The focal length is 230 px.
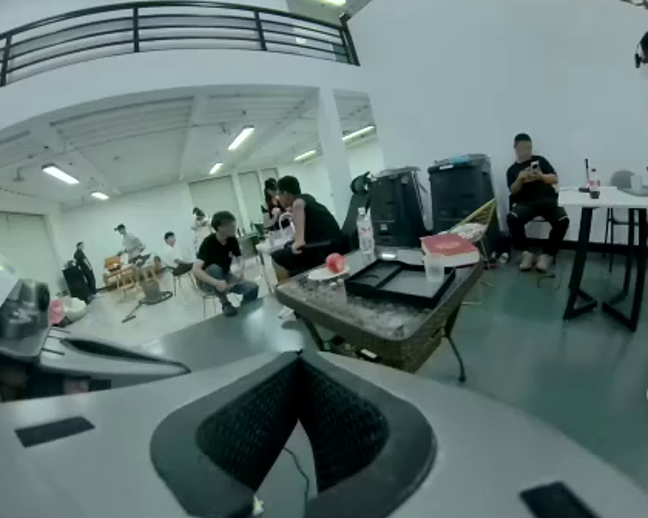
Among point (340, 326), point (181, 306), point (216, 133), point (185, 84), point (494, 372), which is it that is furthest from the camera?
point (216, 133)

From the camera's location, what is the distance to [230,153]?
4.486m

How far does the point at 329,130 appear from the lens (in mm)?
2747

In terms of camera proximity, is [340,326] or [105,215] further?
[105,215]

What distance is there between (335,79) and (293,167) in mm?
3566

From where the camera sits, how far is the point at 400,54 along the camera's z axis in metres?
2.468

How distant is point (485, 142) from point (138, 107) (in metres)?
4.114

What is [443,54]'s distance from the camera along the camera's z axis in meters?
2.081

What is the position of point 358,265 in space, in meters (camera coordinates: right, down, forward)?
(0.152, 0.031, 1.024)

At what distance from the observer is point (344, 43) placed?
9.512ft

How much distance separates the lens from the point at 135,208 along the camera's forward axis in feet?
14.387

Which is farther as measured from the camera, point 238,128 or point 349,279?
point 238,128

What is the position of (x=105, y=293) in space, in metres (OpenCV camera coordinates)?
(-5.188, 0.962, 4.247)

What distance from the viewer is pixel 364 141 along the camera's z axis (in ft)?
19.726

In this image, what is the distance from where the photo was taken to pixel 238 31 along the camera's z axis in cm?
199.4

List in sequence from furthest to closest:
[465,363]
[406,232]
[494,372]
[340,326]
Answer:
1. [406,232]
2. [465,363]
3. [494,372]
4. [340,326]

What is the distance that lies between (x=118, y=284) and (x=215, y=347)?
4.435 metres

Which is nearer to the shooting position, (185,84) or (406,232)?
(185,84)

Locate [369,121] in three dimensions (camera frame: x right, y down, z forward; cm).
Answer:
(117.0, -332.5, 511.6)

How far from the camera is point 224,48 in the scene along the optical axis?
195.8 centimetres

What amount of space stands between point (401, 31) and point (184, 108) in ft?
10.368

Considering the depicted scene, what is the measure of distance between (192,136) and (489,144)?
4422 mm

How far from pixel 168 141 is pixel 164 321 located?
304.1 centimetres
